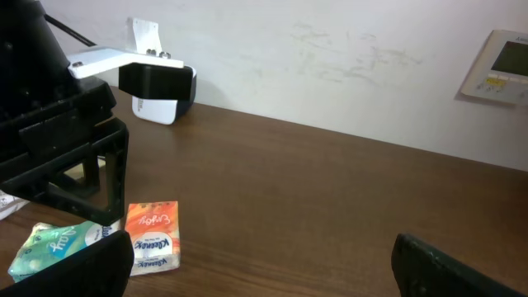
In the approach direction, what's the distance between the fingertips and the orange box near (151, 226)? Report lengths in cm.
13.5 centimeters along the approach axis.
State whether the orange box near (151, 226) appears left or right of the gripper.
Looks like left.
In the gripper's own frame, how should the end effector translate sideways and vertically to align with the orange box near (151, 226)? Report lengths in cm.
Go 11.0 centimeters left and 11.0 centimeters down.
